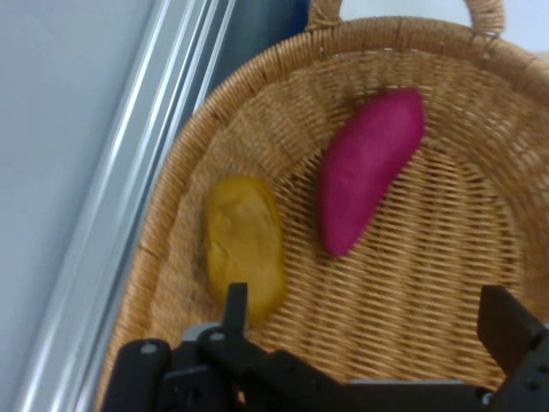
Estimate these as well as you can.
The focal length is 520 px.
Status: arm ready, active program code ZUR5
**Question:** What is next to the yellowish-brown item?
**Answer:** A magenta, sweet potato-shaped item is next to it.

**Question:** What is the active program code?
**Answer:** It is ZUR5.

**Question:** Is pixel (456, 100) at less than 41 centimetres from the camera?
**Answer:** yep

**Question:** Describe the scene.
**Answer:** A round woven basket holds a yellowish-brown, potato-like item and a magenta, sweet potato-shaped item. Black gripper fingers reach in from the bottom of the view. A silvery metal rail and a pale grey surface are on the left.

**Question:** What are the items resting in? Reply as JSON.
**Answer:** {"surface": "woven wicker basket"}

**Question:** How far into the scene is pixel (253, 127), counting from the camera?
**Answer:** It's roughly 35.0 centimetres from the lens.

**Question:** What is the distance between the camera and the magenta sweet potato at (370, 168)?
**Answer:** Its depth is about 31.4 centimetres.

